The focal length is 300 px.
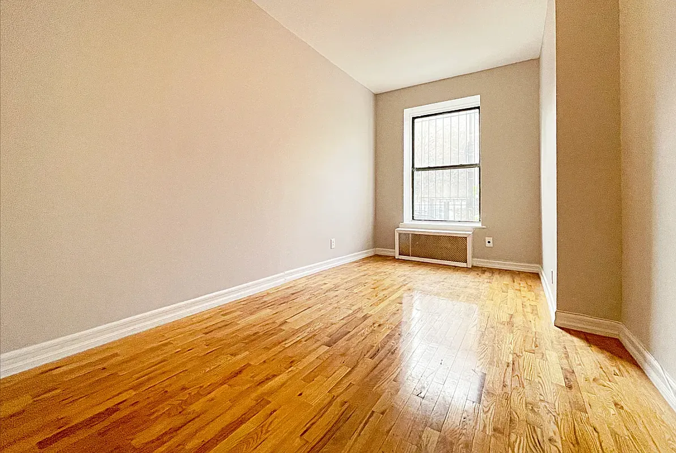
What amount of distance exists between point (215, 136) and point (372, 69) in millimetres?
2639

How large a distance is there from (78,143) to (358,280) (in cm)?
261

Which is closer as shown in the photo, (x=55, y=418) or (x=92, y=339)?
(x=55, y=418)

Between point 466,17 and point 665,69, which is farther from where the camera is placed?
point 466,17

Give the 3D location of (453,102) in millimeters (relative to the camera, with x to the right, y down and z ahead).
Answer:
(1704, -1821, 4445)

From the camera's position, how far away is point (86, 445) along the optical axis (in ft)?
3.37

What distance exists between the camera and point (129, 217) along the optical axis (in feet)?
6.38

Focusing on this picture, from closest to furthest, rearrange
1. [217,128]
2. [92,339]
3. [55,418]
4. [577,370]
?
1. [55,418]
2. [577,370]
3. [92,339]
4. [217,128]

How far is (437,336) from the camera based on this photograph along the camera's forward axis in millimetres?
1908

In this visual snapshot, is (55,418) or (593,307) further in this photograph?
(593,307)

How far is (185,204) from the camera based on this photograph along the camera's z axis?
2271 millimetres

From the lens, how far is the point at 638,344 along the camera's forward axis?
5.30 feet

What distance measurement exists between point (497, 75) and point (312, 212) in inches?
122

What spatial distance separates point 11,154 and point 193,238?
3.51 ft

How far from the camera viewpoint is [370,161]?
16.3 feet

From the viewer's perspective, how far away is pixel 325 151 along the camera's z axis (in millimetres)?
3867

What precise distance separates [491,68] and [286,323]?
420 centimetres

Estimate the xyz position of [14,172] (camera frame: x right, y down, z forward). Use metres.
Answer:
(-1.62, -0.27, 1.51)

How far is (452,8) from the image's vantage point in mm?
2852

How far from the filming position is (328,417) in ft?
3.81

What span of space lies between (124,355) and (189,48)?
2.14 meters

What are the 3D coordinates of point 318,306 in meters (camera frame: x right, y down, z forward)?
(-0.16, 0.66, 2.49)

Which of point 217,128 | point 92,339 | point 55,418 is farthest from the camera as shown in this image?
point 217,128
